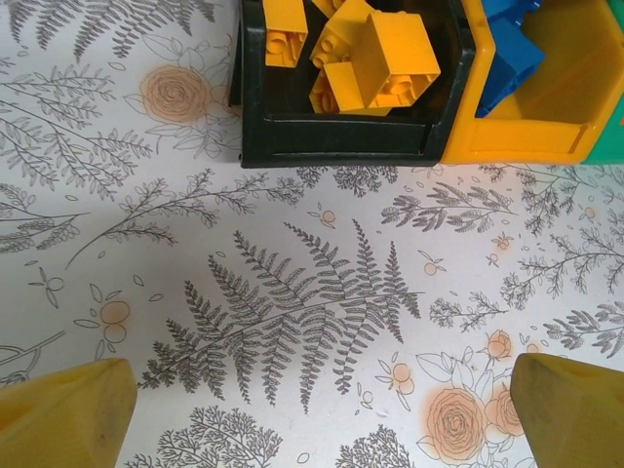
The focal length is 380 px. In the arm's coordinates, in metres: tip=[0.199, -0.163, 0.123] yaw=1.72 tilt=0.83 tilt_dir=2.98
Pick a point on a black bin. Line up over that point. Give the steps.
Black bin: pixel (336, 146)
Where the gripper would land: (253, 368)
Offset right in the image: about 0.034 m
Offset up in the image: about 0.113 m
Image right, in the arm's axes = (cos(yaw), sin(yaw)) = (cos(1.72), sin(1.72)) = (-0.149, 0.989)
Image up, in the arm's axes = (-sin(yaw), cos(yaw)) = (-0.989, -0.149)
Move = offset right * image right + offset up * image up = 0.034 * (-0.149, 0.989) + 0.113 * (-0.989, -0.149) = (-0.117, 0.017) m
New position = tip + move = (0.199, -0.163) + (-0.117, 0.017) = (0.082, -0.146) m
Length of the move = sqrt((-0.117)^2 + 0.017^2) = 0.118 m
Lined up before the move (within 0.02 m)? 0.118 >= 0.02, so no
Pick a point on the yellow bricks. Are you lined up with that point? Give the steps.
Yellow bricks: pixel (384, 58)
Where the gripper would land: (253, 368)
Offset right in the image: about 0.050 m
Offset up in the image: about 0.150 m
Image right, in the arm's axes = (cos(yaw), sin(yaw)) = (cos(1.72), sin(1.72)) = (-0.149, 0.989)
Image up, in the arm's axes = (-sin(yaw), cos(yaw)) = (-0.989, -0.149)
Move = offset right * image right + offset up * image up = 0.050 * (-0.149, 0.989) + 0.150 * (-0.989, -0.149) = (-0.156, 0.027) m
New position = tip + move = (0.199, -0.163) + (-0.156, 0.027) = (0.043, -0.136) m
Length of the move = sqrt((-0.156)^2 + 0.027^2) = 0.158 m
Lined up (within 0.02 m)? 0.158 >= 0.02, so no
